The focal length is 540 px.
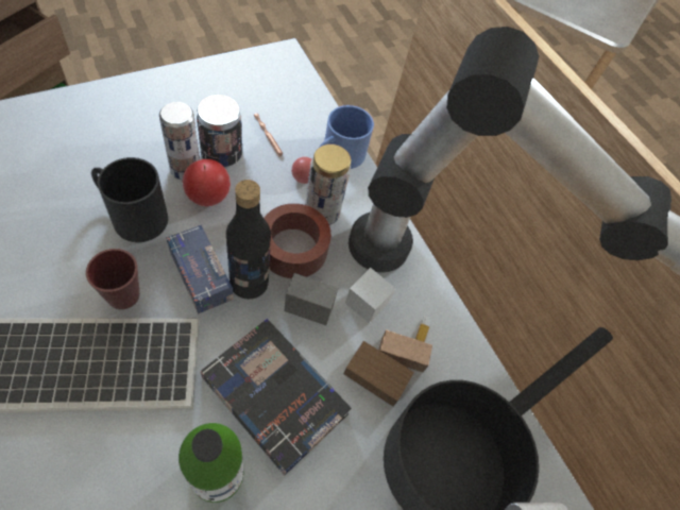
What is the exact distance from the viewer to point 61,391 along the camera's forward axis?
0.686m

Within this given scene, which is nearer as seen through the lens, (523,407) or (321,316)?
(523,407)

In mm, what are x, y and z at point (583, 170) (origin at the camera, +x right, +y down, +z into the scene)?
(282, -98, 640)

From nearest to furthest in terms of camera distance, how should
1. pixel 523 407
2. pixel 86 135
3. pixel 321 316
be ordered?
pixel 523 407 < pixel 321 316 < pixel 86 135

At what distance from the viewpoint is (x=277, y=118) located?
39.93 inches

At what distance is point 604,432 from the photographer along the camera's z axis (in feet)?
3.767

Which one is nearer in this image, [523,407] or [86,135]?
[523,407]

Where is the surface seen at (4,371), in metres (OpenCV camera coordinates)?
(-0.444, 0.154, 0.688)

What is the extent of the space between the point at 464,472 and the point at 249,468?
0.284 metres

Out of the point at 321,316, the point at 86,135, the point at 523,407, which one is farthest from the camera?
the point at 86,135

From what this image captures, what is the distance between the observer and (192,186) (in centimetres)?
83.5

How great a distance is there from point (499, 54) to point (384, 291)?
368 millimetres

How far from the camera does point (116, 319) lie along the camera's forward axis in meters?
0.750

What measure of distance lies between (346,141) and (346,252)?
190 millimetres

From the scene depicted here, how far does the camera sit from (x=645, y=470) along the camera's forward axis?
1075 mm

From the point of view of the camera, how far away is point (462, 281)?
4.792 feet

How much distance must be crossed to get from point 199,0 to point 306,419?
78.74 inches

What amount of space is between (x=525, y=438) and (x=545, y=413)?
703 mm

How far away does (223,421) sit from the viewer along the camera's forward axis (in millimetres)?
713

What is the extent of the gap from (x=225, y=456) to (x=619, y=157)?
76.7 centimetres

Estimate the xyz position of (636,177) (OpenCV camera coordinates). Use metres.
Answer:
(0.396, -0.103, 0.743)

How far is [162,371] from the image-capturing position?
0.719 metres
